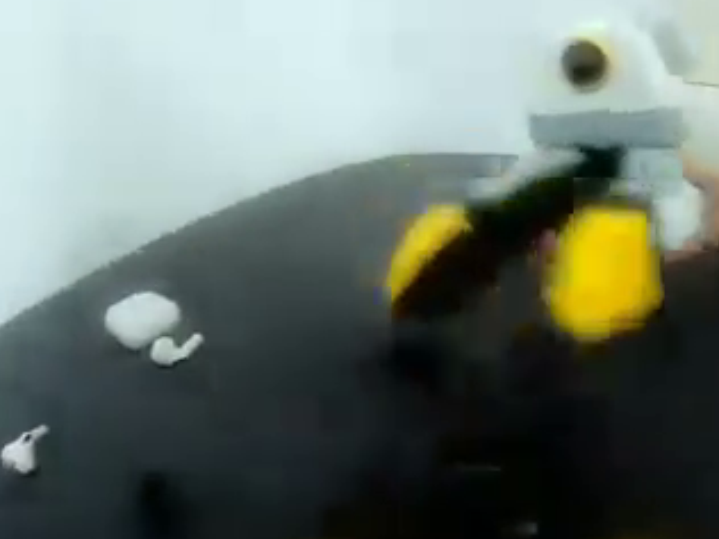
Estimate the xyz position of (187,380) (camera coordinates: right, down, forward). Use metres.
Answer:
(-0.092, 0.054, 0.237)

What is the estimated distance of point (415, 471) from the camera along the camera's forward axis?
15.4cm

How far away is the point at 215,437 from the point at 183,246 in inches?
13.74

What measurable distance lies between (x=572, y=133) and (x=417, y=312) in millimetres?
116

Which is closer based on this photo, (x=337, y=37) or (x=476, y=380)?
(x=476, y=380)

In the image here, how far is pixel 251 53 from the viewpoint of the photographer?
641 millimetres

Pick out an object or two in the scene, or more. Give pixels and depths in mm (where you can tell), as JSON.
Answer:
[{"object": "white wall", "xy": [192, 5], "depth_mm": 543}, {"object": "black table", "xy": [78, 528]}, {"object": "white earphone", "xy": [176, 349], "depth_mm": 264}, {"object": "white charging case", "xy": [142, 317], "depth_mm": 291}]

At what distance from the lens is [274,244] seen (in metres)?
0.440

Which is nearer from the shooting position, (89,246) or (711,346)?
(711,346)

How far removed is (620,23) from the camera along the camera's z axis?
0.572ft

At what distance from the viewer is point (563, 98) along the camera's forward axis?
20.0 cm

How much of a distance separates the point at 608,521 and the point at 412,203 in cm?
41.7

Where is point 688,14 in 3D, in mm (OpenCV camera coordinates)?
(474, -430, 550)

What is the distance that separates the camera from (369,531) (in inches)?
5.25

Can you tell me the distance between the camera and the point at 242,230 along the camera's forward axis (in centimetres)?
51.2

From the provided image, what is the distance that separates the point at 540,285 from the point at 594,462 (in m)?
0.155

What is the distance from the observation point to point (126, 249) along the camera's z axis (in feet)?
1.813

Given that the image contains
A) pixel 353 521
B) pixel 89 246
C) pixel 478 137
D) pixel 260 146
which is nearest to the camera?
pixel 353 521
